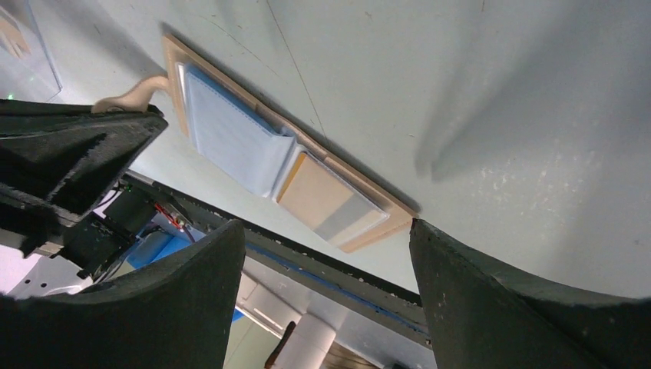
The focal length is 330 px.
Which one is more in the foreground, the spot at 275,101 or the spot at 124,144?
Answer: the spot at 275,101
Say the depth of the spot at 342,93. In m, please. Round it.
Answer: around 0.13 metres
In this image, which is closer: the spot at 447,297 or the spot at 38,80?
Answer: the spot at 447,297
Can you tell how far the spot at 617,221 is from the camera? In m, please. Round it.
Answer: around 0.11 metres
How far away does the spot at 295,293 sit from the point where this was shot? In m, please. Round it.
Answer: around 0.55 metres
